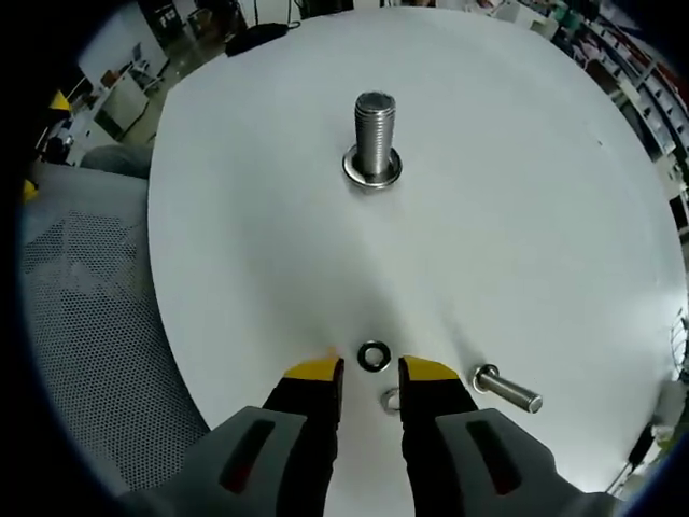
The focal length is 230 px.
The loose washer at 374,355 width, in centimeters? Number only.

2.0

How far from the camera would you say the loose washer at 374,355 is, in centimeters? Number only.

12.5

